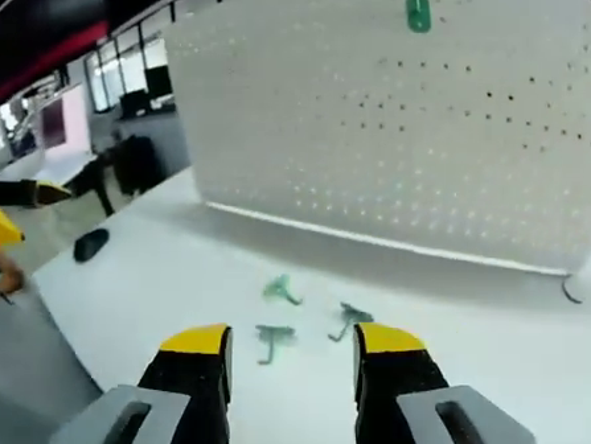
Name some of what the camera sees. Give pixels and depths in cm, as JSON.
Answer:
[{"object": "table", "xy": [499, 370], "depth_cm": 20.4}, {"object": "mounted hook", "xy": [418, 13], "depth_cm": 21.3}, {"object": "plate", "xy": [419, 119], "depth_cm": 28.4}, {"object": "loose hooks", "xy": [274, 337], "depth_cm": 29.7}]

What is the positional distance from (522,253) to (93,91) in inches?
255.63

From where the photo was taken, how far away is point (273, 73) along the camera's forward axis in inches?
13.28

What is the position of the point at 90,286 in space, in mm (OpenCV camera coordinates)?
(-350, 120, 380)

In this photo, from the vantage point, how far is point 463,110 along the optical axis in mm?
251

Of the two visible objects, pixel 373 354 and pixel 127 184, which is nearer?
pixel 373 354

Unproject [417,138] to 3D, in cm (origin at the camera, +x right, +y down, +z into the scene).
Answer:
(14.4, -9.6, 29.8)

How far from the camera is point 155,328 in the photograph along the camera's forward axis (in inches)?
12.28

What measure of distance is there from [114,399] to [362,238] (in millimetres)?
398

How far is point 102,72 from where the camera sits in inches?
158.04

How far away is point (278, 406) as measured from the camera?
22.6 centimetres

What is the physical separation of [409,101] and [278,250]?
281mm

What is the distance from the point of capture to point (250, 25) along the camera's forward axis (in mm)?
309

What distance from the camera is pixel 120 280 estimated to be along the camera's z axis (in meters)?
0.390

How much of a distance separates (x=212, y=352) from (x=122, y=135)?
321.1cm

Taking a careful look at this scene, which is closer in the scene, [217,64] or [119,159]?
[217,64]

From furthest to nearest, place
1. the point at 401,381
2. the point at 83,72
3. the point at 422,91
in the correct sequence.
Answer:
the point at 83,72 → the point at 422,91 → the point at 401,381

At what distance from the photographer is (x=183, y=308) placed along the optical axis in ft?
1.122
